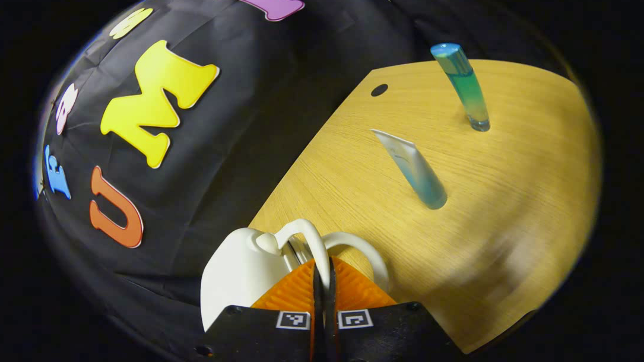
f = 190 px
Q1. What is the Euclidean distance between the white-to-teal squeeze tube @ 416,172 and the slim bottle @ 463,85?
A1. 13.2 centimetres

Q2. What is the Euclidean distance between the spot at 412,82 and the spot at 284,92?
A2. 31.9 centimetres

Q3. What is the Euclidean distance between the spot at 321,40 and the spot at 177,173?
A3. 58.7 centimetres

Q4. What is the Euclidean distance between the spot at 218,215 and the spot at 333,156?
A4. 39.1 centimetres

Q5. Could you estimate how far the slim bottle @ 463,85 is from the camera?
A5. 13.4 centimetres

Q6. What's the distance to the white-to-teal squeeze tube @ 416,172 from the camera position?
A6. 14.3 centimetres

Q7. From the camera's point of view, which is nearer: the spot at 412,82 or the spot at 237,165?
A7. the spot at 412,82

Q8. how far away is the spot at 321,40 from the camera in this shot
A8. 39.8 centimetres

